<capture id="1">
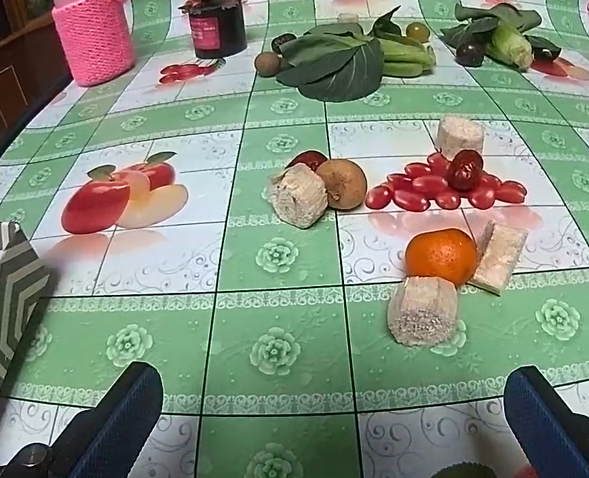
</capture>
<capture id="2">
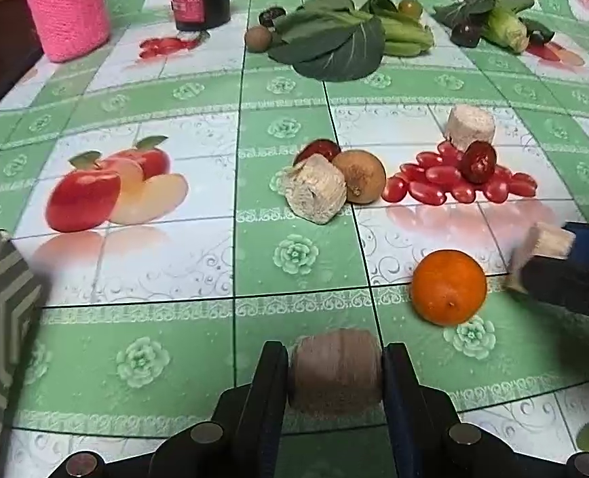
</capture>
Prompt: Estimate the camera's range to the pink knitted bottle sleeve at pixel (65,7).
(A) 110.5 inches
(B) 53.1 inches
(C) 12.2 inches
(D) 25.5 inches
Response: (C)

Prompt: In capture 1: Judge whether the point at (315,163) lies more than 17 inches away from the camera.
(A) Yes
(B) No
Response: (B)

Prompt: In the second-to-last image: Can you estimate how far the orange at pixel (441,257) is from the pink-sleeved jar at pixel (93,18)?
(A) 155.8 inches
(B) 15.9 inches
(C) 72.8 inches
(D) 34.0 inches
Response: (B)

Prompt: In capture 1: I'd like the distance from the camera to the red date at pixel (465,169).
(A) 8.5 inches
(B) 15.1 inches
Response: (A)

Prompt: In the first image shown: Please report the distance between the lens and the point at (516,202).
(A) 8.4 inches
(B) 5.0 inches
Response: (A)

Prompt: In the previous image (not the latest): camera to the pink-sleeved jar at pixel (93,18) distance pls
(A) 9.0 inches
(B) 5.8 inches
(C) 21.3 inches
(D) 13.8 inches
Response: (D)

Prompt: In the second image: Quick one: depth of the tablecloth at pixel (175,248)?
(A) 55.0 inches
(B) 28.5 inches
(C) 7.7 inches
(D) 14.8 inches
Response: (C)

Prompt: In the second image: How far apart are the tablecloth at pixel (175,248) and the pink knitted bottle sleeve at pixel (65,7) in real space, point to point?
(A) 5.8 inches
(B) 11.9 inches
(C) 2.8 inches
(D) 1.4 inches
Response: (B)

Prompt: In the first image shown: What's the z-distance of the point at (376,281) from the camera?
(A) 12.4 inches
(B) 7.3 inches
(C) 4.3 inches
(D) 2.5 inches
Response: (B)

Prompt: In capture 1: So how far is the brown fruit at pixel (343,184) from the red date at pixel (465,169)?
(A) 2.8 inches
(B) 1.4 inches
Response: (A)

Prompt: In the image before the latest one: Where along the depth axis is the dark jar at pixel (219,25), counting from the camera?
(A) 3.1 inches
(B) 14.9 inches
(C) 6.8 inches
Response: (B)

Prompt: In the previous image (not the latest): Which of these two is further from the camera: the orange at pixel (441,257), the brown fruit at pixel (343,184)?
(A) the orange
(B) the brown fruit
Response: (B)

